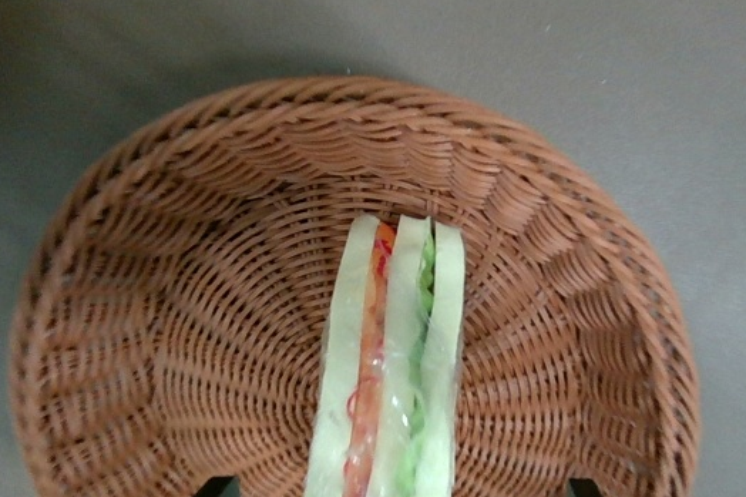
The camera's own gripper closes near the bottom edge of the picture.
whats the distance to the sandwich at pixel x=389, y=432 from the gripper fingers
Measure in mm. Answer in JSON.

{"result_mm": 34}

